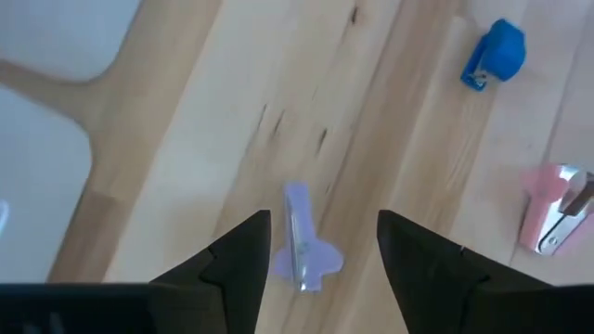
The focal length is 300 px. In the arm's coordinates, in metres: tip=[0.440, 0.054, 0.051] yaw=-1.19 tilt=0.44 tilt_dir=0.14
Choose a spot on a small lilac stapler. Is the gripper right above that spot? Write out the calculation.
Small lilac stapler: pixel (308, 259)
Spot straight below the gripper: (306, 212)
Error right in the picture ≈ 0.002 m
Error up in the picture ≈ -0.025 m
Picture right, in the arm's axes = (cos(yaw), sin(yaw)) = (cos(-1.19), sin(-1.19)) = (0.372, -0.928)
Picture up, in the arm's axes = (-sin(yaw), cos(yaw)) = (0.928, 0.372)
Move = error right · picture right + error up · picture up = 0.002 · (0.372, -0.928) + (-0.025) · (0.928, 0.372) = (-0.022, -0.011) m
New position = tip + move = (0.440, 0.054) + (-0.022, -0.011) = (0.418, 0.043) m
Length of the move = √((-0.022)² + (-0.011)²) = 0.025 m
Lined up (within 0.02 m)? 0.025 ≥ 0.02, so no
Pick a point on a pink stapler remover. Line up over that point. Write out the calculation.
Pink stapler remover: pixel (560, 185)
Spot straight below the gripper: (306, 212)
Error right in the picture ≈ 0.145 m
Error up in the picture ≈ 0.014 m
Picture right, in the arm's axes = (cos(yaw), sin(yaw)) = (cos(-1.19), sin(-1.19)) = (0.372, -0.928)
Picture up, in the arm's axes = (-sin(yaw), cos(yaw)) = (0.928, 0.372)
Move = error right · picture right + error up · picture up = 0.145 · (0.372, -0.928) + 0.014 · (0.928, 0.372) = (0.067, -0.129) m
New position = tip + move = (0.440, 0.054) + (0.067, -0.129) = (0.507, -0.075) m
Length of the move = √(0.067² + (-0.129)²) = 0.145 m
Lined up before the move (within 0.02 m)? 0.145 ≥ 0.02, so no
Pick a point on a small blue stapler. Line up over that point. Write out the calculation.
Small blue stapler: pixel (497, 57)
Spot straight below the gripper: (306, 212)
Error right in the picture ≈ 0.106 m
Error up in the picture ≈ 0.085 m
Picture right, in the arm's axes = (cos(yaw), sin(yaw)) = (cos(-1.19), sin(-1.19)) = (0.372, -0.928)
Picture up, in the arm's axes = (-sin(yaw), cos(yaw)) = (0.928, 0.372)
Move = error right · picture right + error up · picture up = 0.106 · (0.372, -0.928) + 0.085 · (0.928, 0.372) = (0.118, -0.067) m
New position = tip + move = (0.440, 0.054) + (0.118, -0.067) = (0.558, -0.013) m
Length of the move = √(0.118² + (-0.067)²) = 0.136 m
Lined up before the move (within 0.02 m)? 0.136 ≥ 0.02, so no
